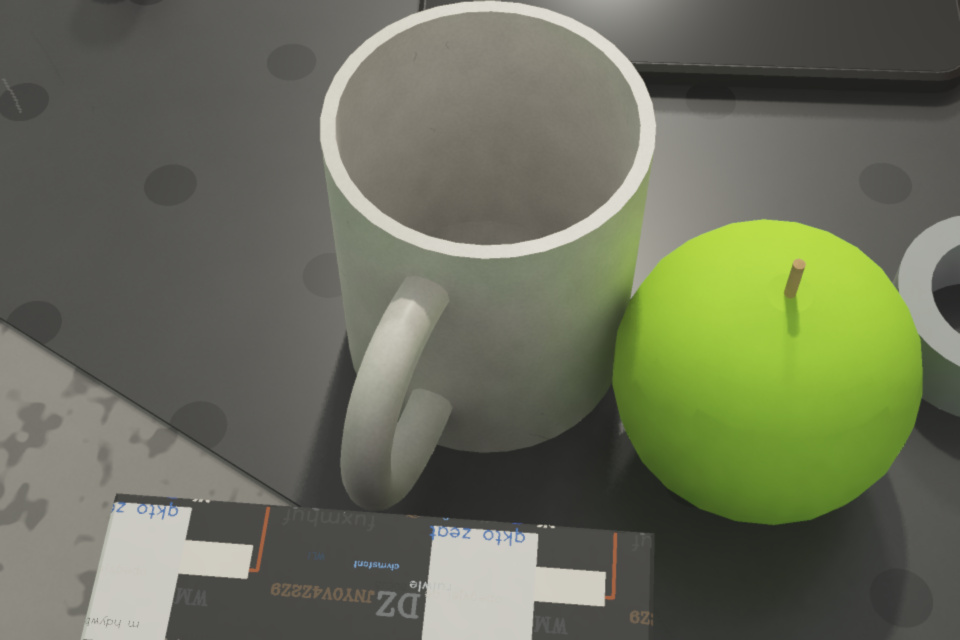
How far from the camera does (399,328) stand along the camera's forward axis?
0.277 m

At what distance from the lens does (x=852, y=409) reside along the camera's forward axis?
0.288 metres

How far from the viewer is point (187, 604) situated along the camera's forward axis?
9.91 inches

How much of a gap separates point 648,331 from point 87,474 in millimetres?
135

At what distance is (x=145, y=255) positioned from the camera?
37.1 centimetres

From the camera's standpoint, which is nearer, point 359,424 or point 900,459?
point 359,424

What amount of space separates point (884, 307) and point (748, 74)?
119 millimetres

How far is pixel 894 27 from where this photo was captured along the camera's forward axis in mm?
403

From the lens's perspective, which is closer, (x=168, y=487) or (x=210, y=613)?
(x=210, y=613)

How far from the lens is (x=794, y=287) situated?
0.945 ft

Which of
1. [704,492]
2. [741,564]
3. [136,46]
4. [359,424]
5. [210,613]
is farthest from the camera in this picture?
[136,46]

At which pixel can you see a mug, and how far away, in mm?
(480, 171), 355 mm

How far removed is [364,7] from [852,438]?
202 mm

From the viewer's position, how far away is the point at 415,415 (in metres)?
0.319

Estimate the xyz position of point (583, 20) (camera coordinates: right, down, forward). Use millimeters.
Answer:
(29, -83, 405)

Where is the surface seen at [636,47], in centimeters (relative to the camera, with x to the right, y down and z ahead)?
(4.3, -7.4, 39.9)

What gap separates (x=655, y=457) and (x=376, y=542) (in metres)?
0.074

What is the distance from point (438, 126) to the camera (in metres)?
0.338
